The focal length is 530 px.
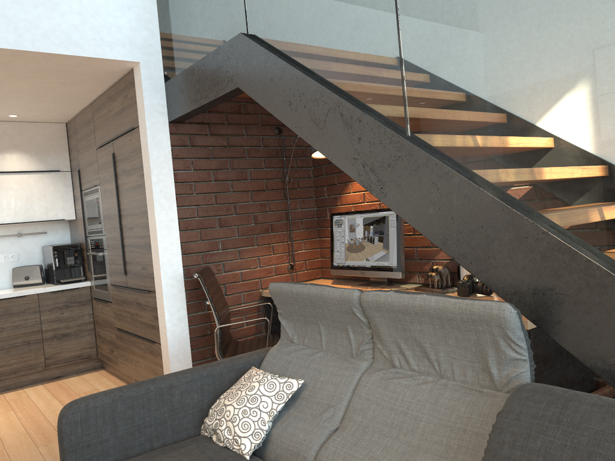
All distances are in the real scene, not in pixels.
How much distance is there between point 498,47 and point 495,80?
0.33 ft

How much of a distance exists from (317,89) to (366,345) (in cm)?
111

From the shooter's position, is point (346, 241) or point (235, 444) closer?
point (235, 444)

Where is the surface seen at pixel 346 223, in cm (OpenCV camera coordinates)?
(28, -5, 385)

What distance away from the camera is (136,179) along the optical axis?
3.80 m

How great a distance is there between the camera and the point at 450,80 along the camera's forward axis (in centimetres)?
182

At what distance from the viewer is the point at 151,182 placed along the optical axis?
3.56 m

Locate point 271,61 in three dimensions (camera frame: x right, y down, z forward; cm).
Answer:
(-17, -82, 259)

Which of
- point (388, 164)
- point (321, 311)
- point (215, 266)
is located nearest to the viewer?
point (388, 164)

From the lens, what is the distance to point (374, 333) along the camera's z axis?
202cm

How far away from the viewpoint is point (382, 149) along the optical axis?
205 centimetres

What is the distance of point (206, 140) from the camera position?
381 centimetres

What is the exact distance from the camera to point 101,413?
2.07 metres

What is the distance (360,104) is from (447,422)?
126 centimetres

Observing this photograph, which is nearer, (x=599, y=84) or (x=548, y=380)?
(x=599, y=84)

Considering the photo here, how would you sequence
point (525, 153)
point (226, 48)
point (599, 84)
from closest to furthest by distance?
point (599, 84)
point (525, 153)
point (226, 48)

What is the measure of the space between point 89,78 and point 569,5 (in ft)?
10.8

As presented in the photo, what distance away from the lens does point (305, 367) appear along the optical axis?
2.25m

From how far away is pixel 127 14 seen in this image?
349 cm

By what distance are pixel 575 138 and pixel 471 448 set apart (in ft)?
3.05

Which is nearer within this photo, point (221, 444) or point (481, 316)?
point (481, 316)

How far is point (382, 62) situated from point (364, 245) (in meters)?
1.80

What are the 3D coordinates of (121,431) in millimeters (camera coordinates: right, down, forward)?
(-738, 795, 2108)
